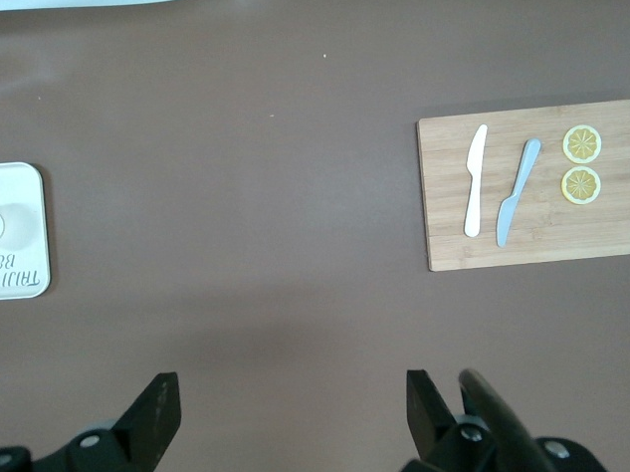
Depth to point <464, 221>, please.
~59.4 centimetres
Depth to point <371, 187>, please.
~61.0 centimetres
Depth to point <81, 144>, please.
~62.5 centimetres
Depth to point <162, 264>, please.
~62.4 centimetres
